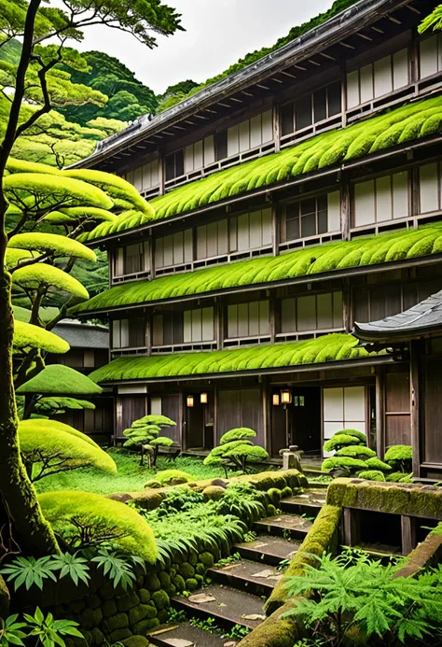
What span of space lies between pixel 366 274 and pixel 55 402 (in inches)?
444

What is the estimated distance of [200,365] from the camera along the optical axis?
71.4 ft

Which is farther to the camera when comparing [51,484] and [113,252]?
[113,252]

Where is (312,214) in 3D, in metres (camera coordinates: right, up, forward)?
(3.04, 3.61, 20.42)

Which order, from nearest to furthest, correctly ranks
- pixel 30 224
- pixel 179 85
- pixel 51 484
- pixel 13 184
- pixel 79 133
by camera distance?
1. pixel 13 184
2. pixel 51 484
3. pixel 30 224
4. pixel 79 133
5. pixel 179 85

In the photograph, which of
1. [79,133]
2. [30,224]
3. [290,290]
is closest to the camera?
[290,290]

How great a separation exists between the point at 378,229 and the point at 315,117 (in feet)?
17.1

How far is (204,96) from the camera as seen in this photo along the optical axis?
23.0m

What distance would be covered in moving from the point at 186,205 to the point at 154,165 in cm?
554

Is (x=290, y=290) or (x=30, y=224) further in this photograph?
(x=30, y=224)

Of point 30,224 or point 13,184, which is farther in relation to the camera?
point 30,224

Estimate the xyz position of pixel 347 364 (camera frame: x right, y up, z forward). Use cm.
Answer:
(348, -113, 1700)

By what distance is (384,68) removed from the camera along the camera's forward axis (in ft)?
61.3

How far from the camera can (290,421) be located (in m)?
21.2

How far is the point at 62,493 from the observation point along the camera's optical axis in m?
7.53

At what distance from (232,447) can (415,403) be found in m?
6.84

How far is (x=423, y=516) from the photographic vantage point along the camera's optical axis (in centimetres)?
717

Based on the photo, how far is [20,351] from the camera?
36.4 ft

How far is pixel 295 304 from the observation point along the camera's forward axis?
811 inches

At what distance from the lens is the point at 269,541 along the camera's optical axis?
9789 mm

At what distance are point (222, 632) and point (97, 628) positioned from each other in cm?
152

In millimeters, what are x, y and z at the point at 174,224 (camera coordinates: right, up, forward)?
(-1924, 4120, 25734)

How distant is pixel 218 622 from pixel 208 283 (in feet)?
50.1
